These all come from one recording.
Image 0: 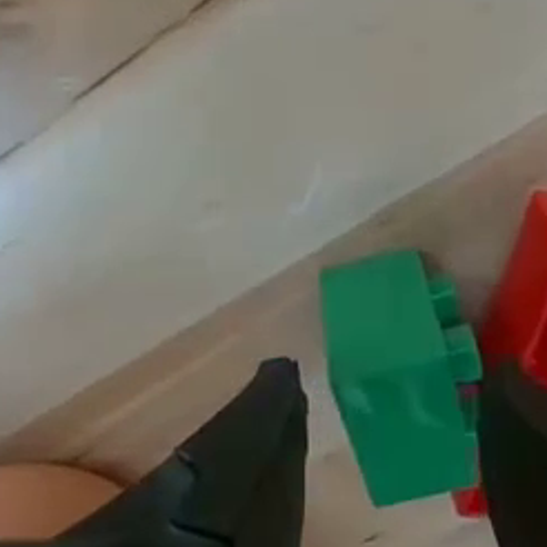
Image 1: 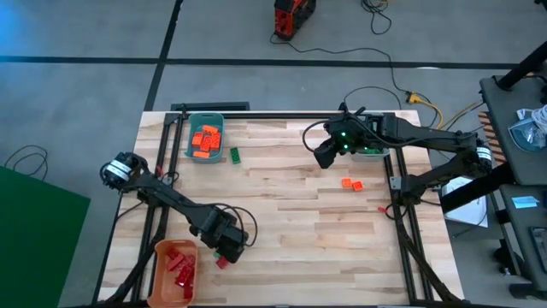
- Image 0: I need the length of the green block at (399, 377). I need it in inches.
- approx. 1.7 inches
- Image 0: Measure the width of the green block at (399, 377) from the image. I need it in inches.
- approx. 0.9 inches
